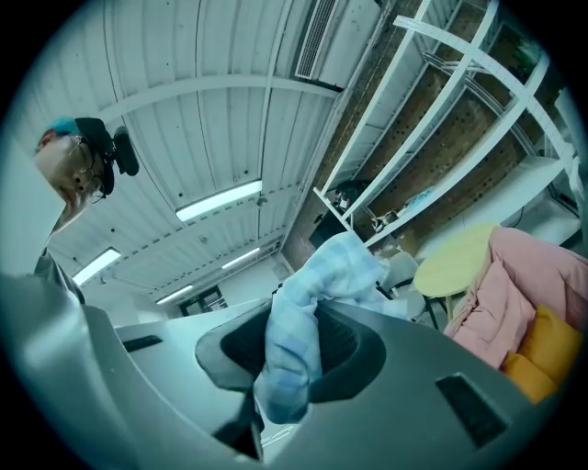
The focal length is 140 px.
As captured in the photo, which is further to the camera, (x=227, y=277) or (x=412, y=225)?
(x=227, y=277)

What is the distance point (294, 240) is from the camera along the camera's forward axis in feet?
15.74

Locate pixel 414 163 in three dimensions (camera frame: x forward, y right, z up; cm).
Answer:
(122.2, 141.4, 80.9)

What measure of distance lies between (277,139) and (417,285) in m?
2.37

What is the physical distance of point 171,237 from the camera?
2.04 metres

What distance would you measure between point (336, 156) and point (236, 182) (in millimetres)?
1716

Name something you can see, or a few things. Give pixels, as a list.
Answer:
- cloth (322, 276)

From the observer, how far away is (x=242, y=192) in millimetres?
1843

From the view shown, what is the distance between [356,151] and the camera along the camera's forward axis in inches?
53.73

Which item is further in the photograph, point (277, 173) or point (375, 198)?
point (277, 173)

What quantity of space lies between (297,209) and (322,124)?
6.705ft

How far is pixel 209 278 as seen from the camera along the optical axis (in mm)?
4375

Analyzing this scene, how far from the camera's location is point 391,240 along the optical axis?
1.40 meters

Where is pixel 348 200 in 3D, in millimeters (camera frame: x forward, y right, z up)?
(1503, 622, 368)

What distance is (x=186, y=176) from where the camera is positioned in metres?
1.50

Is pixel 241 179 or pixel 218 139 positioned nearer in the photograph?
pixel 218 139

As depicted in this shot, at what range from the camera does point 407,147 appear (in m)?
0.79

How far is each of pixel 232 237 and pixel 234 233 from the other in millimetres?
183
